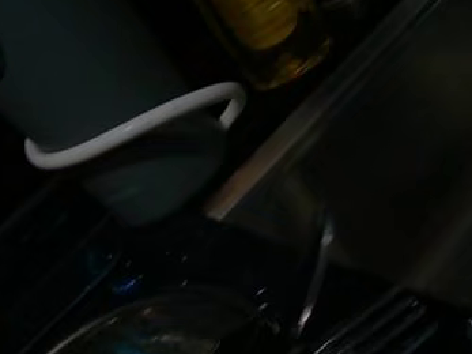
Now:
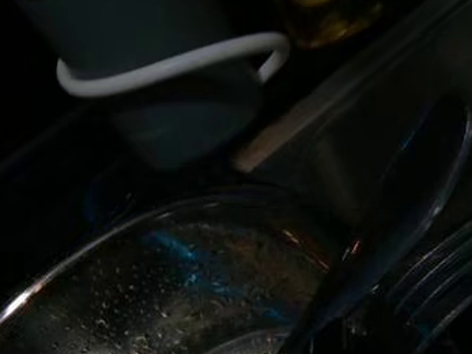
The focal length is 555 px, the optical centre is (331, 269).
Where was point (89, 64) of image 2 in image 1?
[53, 137]
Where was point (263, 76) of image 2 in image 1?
[225, 124]
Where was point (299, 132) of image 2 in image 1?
[266, 173]
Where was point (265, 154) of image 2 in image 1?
[235, 199]
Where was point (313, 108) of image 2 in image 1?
[277, 147]
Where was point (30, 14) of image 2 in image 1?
out of view
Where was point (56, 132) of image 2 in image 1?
[35, 205]
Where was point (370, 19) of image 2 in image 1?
[323, 54]
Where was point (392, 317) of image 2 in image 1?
moved
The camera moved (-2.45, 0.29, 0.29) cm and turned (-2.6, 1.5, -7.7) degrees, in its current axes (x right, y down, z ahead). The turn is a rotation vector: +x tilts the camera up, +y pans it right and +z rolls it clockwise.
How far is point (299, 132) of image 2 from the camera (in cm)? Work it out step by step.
Match in image 1: (266, 173)
Lens distortion: small
With the camera's turn undone = (266, 173) rotated by (2.6, -1.5, 7.7) degrees = (266, 138)
Disparity in x = 266 - 299 = -33 px
Pixels from centre = 266 - 331 = -65 px
Depth = (focal length * move right - pixels from centre * move ahead) / disparity = (555 * (-2.45) - (-65) * 0.29) / (-33) = (-1359.75 - (-18.85)) / (-33) = -1340.9 / (-33) = 40.6 cm
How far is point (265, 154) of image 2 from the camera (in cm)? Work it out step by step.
Match in image 1: (235, 199)
Lens distortion: small
With the camera's turn undone = (235, 199) rotated by (2.6, -1.5, 7.7) degrees = (231, 160)
Disparity in x = 231 - 265 = -34 px
Pixels from centre = 231 - 331 = -100 px
Depth = (focal length * move right - pixels from centre * move ahead) / disparity = (555 * (-2.45) - (-100) * 0.29) / (-34) = (-1359.75 - (-29)) / (-34) = -1330.75 / (-34) = 39.1 cm
